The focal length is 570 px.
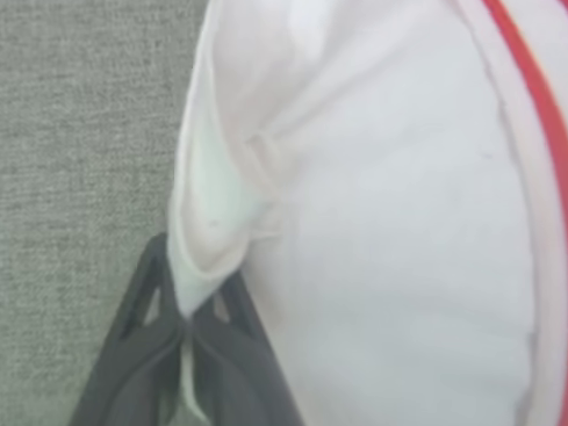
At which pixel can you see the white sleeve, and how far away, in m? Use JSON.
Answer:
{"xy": [352, 192], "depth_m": 0.122}

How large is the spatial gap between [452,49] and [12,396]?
12.4cm

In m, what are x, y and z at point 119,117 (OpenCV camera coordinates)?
(-0.038, -0.022, 0.126)

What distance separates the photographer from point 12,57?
128mm

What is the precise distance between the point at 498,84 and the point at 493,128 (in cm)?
1.0

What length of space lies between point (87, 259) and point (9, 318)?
21mm

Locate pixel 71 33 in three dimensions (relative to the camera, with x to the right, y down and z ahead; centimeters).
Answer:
(-5.1, -4.4, 13.0)

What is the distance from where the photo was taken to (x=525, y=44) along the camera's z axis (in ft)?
0.436

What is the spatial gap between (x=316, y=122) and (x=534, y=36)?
5.3 cm

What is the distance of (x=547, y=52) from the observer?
133 millimetres

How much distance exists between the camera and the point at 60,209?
12.2 cm

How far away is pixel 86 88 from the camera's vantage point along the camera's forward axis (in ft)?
0.418

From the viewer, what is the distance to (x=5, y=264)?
119 mm

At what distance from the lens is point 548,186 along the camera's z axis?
0.129 m

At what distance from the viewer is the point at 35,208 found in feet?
0.398
